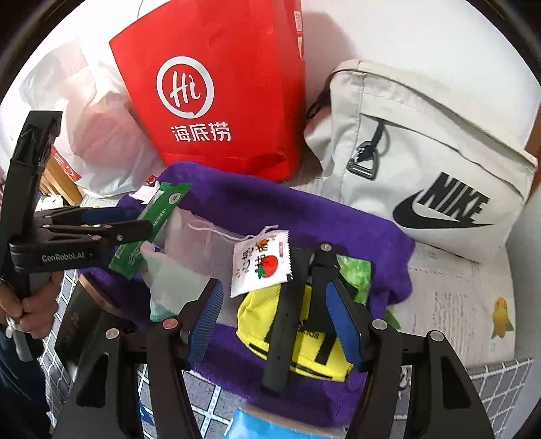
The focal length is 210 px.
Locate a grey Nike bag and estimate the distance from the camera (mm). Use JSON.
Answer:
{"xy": [423, 162], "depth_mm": 158}

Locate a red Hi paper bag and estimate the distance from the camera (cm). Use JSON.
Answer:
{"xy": [216, 88], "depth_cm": 17.6}

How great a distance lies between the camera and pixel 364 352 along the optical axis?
6.3 cm

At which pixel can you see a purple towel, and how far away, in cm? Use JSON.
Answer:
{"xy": [271, 209], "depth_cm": 25.3}

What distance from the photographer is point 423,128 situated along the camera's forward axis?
14.5 cm

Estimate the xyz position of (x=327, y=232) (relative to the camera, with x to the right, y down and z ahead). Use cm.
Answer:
(5.8, 0.3, 22.5)

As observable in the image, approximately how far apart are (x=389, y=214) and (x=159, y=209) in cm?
25.2

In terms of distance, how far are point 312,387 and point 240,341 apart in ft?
0.26

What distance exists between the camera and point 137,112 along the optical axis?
0.738 feet

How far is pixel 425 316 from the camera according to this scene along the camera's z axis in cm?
17.1

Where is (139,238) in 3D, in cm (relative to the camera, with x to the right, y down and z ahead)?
(-11.9, 0.8, 15.5)

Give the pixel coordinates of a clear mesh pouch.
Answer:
(189, 236)

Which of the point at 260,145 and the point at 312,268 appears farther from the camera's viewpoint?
the point at 260,145

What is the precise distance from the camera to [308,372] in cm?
14.2

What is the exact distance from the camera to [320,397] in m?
0.13

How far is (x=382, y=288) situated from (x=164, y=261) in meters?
0.19

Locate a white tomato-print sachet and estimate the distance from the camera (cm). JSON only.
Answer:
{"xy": [260, 267], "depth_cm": 18.1}

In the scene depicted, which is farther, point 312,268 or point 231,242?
point 231,242

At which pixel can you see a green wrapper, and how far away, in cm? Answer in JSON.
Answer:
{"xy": [355, 274], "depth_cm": 18.3}

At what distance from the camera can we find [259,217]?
253mm

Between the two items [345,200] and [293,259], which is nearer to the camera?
[293,259]

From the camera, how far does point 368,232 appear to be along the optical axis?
203mm

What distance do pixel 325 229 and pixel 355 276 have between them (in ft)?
0.21
